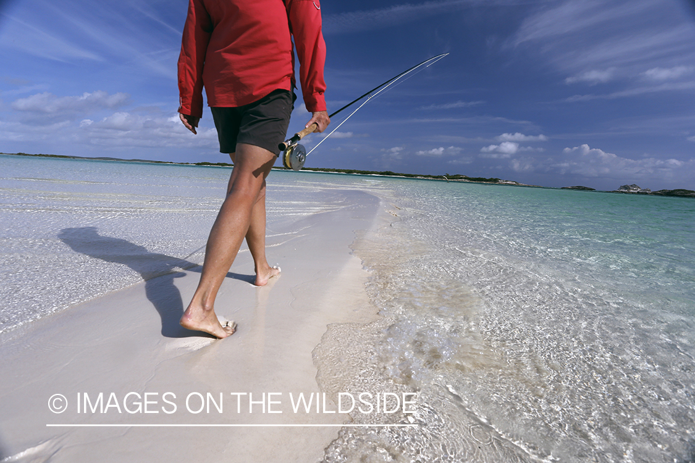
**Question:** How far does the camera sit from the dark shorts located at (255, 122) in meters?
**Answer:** 1.81

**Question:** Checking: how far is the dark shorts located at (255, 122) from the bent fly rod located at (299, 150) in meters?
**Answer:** 0.33

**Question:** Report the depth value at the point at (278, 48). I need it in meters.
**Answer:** 1.87

